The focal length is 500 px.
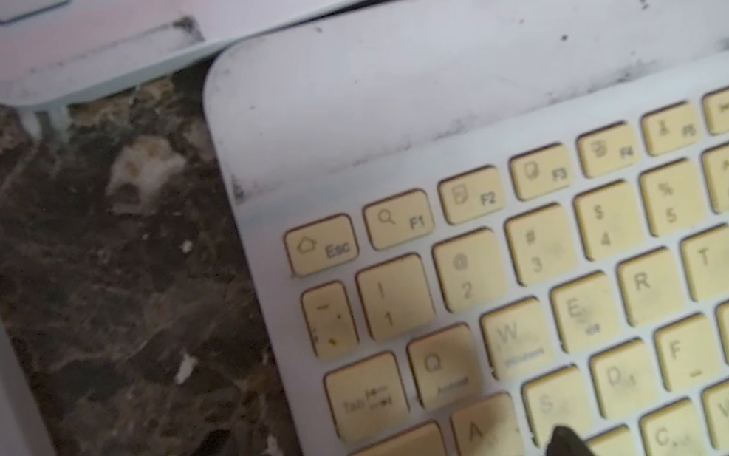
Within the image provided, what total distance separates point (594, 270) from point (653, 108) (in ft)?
0.122

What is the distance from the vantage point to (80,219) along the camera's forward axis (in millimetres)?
105

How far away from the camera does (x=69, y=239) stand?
105 millimetres

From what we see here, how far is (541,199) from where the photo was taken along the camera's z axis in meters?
0.109

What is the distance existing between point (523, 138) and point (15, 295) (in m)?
0.110

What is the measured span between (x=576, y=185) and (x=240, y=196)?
73 mm

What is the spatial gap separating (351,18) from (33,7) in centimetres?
6.0

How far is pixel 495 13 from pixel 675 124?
0.158 feet

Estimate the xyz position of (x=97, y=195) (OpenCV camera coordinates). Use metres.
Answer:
(-0.054, -0.007, 0.104)

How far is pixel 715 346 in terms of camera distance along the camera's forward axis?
0.117 metres

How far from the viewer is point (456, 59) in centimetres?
10.4

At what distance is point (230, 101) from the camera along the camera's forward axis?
101mm

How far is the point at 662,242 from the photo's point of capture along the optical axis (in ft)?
0.368

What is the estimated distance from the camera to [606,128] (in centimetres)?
10.8

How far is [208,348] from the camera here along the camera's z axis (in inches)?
4.36

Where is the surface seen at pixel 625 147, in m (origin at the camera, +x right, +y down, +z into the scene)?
(0.059, -0.017, 0.109)

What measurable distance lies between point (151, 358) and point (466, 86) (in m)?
0.086

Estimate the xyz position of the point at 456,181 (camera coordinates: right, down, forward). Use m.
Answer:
(0.020, -0.010, 0.108)
